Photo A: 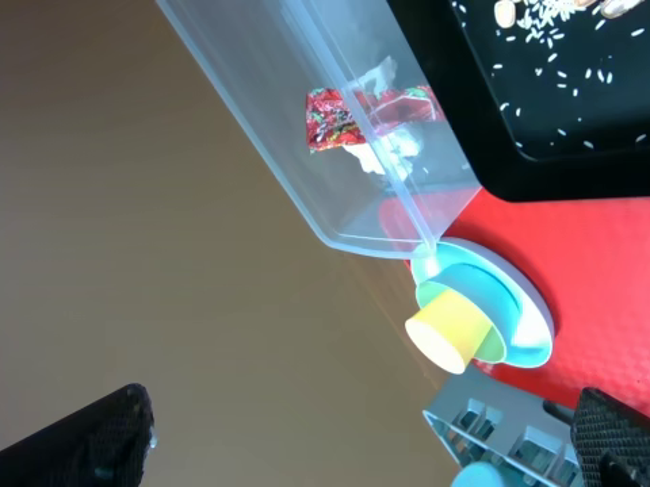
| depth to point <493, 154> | 316 millimeters |
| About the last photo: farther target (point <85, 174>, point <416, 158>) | point <85, 174> |
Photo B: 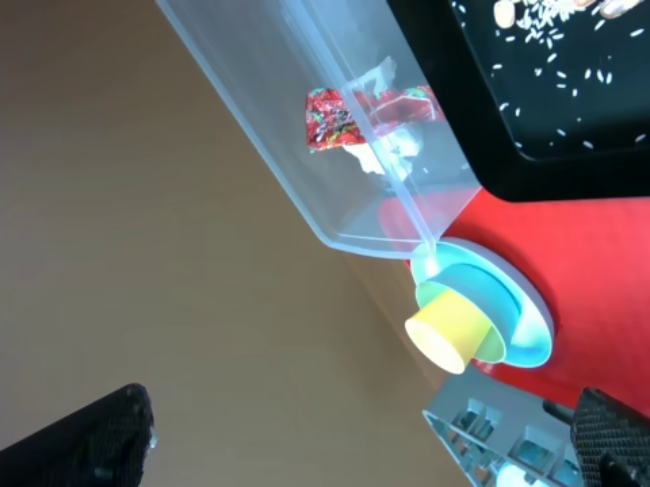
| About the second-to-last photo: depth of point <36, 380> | 566 millimeters |
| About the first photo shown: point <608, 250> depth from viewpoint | 314 millimeters |
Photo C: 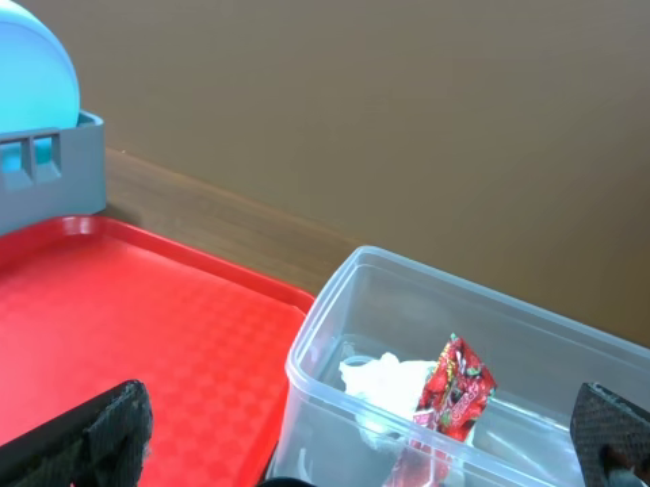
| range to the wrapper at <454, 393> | 311 millimeters |
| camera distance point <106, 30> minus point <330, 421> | 413 millimeters |
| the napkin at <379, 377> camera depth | 325 millimeters |
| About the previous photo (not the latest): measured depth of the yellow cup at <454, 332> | 422 millimeters |
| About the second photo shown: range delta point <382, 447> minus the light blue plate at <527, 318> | 359 millimeters |
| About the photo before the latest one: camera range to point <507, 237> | 394 millimeters |
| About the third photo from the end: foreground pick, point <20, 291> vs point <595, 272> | point <595, 272> |
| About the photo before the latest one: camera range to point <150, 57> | 606 millimeters |
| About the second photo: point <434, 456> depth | 856 millimeters |
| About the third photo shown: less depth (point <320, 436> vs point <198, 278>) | point <320, 436> |
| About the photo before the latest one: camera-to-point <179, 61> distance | 623 millimeters |
